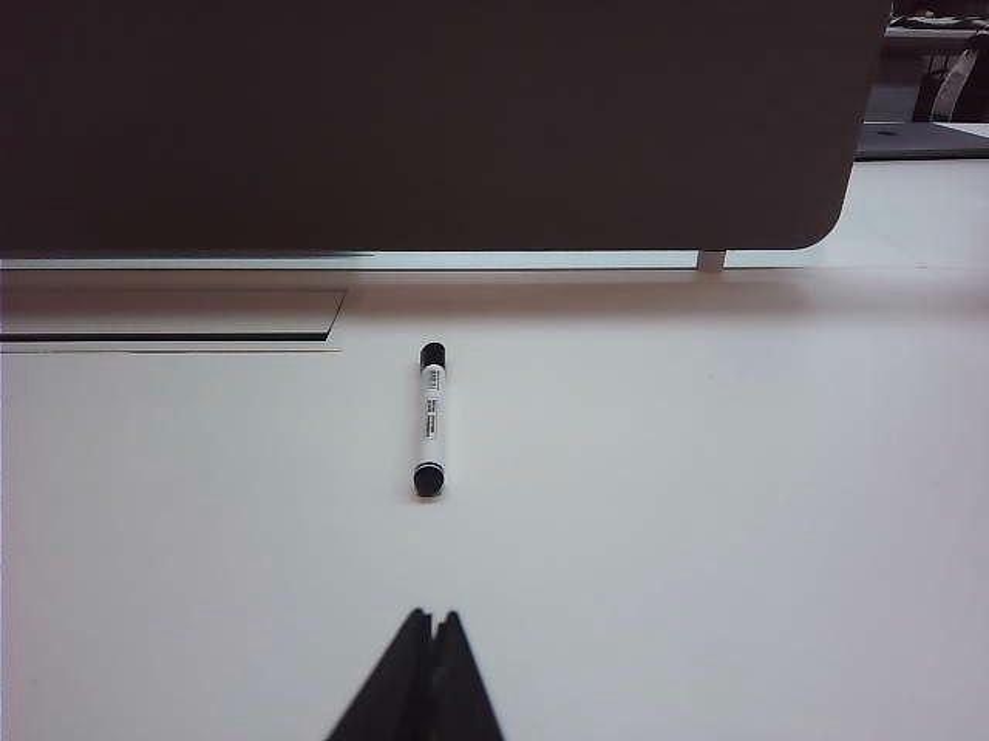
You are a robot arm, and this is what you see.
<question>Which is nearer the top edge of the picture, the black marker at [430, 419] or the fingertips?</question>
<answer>the black marker at [430, 419]</answer>
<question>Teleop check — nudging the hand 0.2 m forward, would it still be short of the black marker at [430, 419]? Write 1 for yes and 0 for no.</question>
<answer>1</answer>
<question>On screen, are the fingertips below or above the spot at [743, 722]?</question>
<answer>above</answer>
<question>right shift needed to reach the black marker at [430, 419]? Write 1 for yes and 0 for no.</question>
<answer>0</answer>
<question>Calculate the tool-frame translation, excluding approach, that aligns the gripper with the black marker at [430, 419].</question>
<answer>0.037 m to the left, then 0.145 m down</answer>
